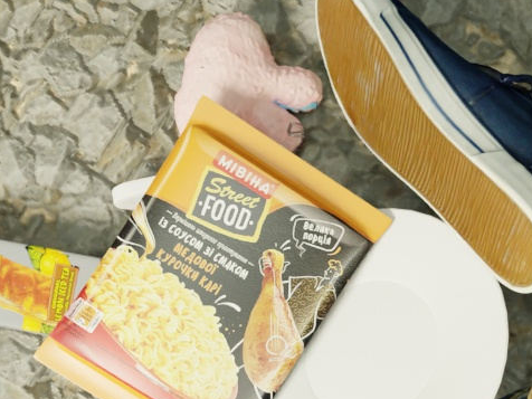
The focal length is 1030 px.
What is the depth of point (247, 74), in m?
0.74
